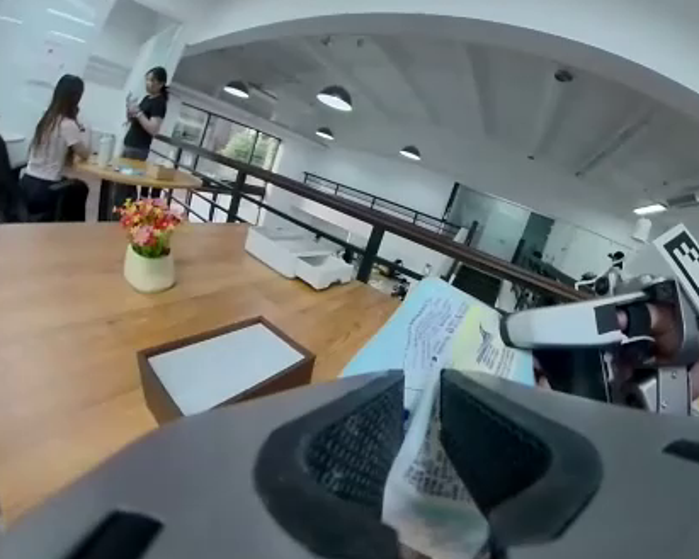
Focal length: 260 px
Input: Range to the point at (533, 107) (feet)?
Output: 9.1
Input: Checking: how far is the box located at (221, 364) from my camera right now (feet)?
Output: 1.1
Input: Estimate the distance between the camera and the point at (494, 269). [feet]
Output: 3.3
Input: Would the point at (244, 51) be farther from the viewpoint than the point at (558, 102)? Answer yes or no.
Output: Yes.
Input: Between the point at (533, 107) and the box located at (221, 364), what's the distance (feet)?
Output: 15.5
Input: Looking at this photo, what's the depth of the point at (584, 157) (feet)?
Output: 10.5
Input: Which is further off, the point at (352, 191) or the point at (587, 237)?
Output: point at (352, 191)
Input: I need the actual distance from the point at (244, 51) to the point at (558, 102), not the on-screen one. [feet]
Output: 17.7
